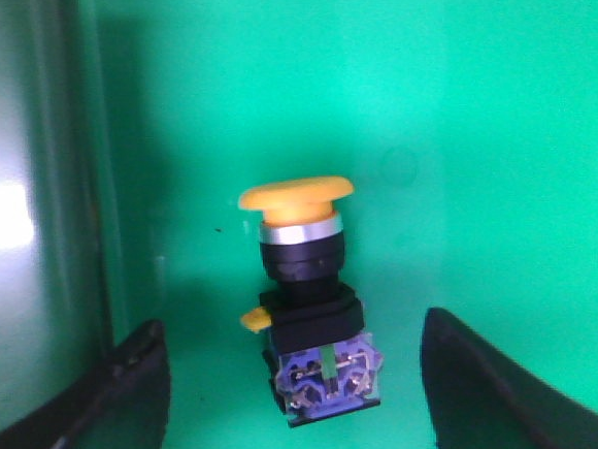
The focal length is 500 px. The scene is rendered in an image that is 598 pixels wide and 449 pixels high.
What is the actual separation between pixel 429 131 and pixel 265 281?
82 millimetres

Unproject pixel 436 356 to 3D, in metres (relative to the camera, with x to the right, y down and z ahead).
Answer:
(0.029, 0.028, 0.109)

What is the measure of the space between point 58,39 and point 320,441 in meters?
0.14

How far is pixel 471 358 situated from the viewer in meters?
0.09

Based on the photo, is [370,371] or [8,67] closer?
[8,67]

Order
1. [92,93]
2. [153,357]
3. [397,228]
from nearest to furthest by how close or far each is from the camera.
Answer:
[153,357] → [92,93] → [397,228]

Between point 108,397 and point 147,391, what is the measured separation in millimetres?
17

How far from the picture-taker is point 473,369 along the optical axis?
0.09 m

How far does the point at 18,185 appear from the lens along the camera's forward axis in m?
0.11

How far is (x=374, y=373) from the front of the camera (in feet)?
0.49

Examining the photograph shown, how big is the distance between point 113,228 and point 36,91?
47 millimetres

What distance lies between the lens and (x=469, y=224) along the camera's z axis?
190 millimetres

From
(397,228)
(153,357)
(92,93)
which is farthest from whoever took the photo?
(397,228)

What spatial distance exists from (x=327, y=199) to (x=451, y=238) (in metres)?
0.07

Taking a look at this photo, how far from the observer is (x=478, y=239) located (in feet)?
0.63

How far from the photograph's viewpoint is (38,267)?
0.11m

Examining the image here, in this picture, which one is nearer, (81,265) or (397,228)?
(81,265)

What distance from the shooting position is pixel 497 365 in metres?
0.09

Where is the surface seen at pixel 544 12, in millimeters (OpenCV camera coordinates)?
(94, -81, 193)

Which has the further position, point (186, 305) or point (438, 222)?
point (438, 222)

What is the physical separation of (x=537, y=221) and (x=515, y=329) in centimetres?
4.3

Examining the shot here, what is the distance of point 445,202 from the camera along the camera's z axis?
0.19 metres

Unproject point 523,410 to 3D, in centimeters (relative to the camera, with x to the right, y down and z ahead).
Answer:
(3.3, 2.7, 7.5)
